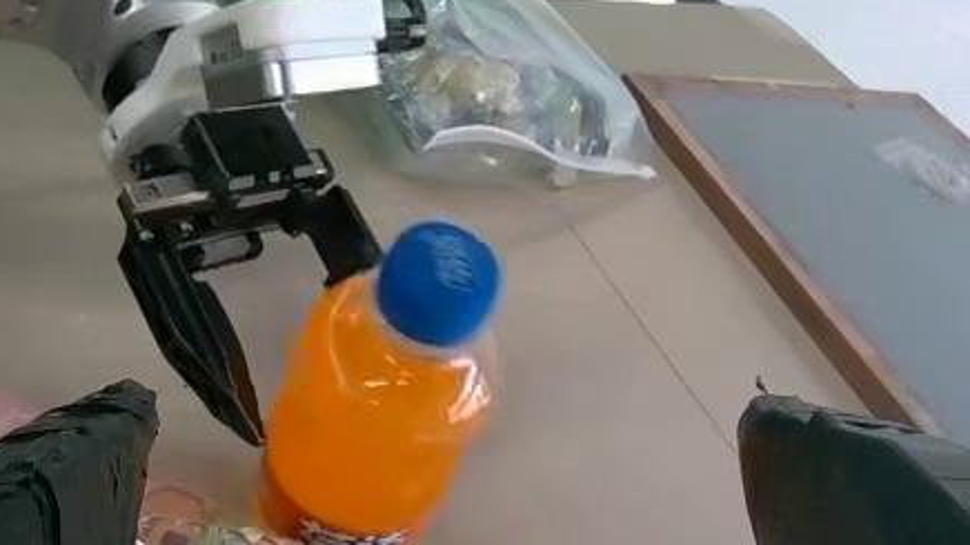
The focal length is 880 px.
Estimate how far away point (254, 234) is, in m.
0.292
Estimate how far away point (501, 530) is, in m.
0.330
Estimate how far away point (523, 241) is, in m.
0.467
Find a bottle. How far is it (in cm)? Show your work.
Location: (388, 394)
Endpoints: (295, 343), (476, 433)
Apparent size = √((476 - 295)² + (433 - 343)²) = 202 px
True size ≈ 6.1 cm
Depth = focal length × true size / apparent size = 880 × 6.1 / 202 = 26.6 cm
